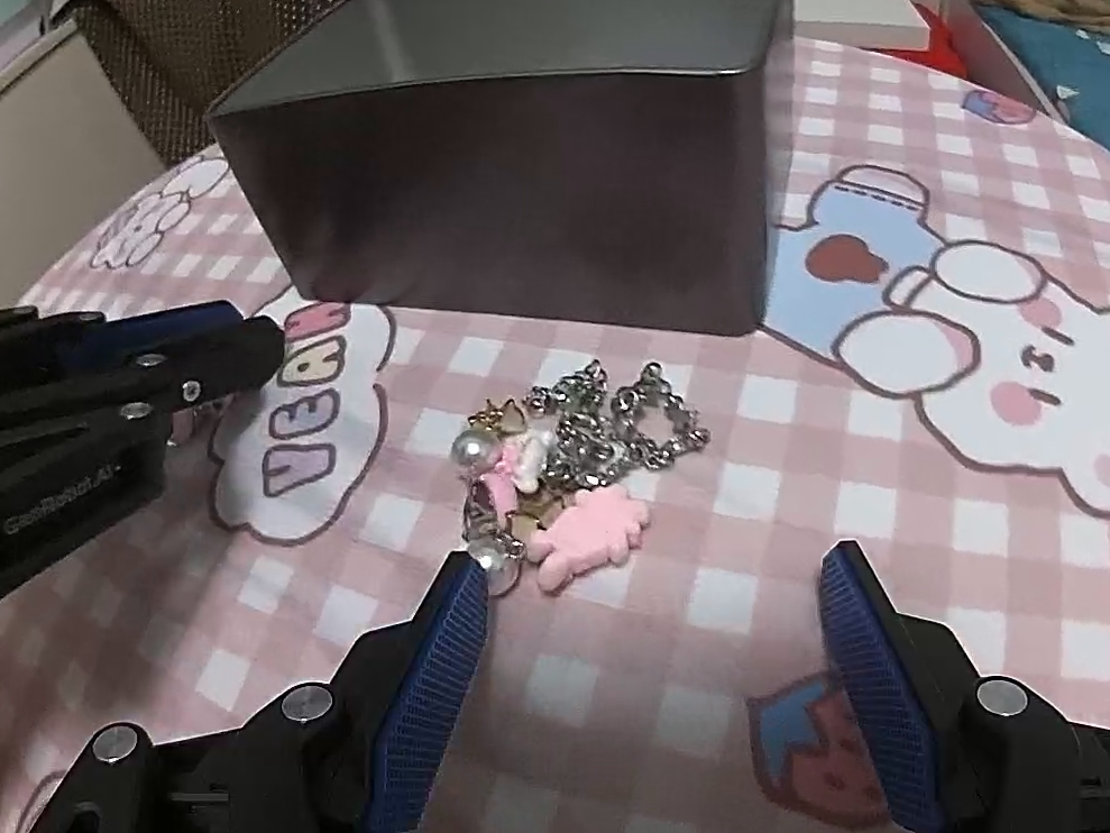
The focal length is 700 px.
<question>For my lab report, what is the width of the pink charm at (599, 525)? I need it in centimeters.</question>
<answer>1.5 cm</answer>
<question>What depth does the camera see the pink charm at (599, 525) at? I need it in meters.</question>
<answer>0.134 m</answer>
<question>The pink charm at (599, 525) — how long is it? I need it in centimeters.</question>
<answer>2.6 cm</answer>
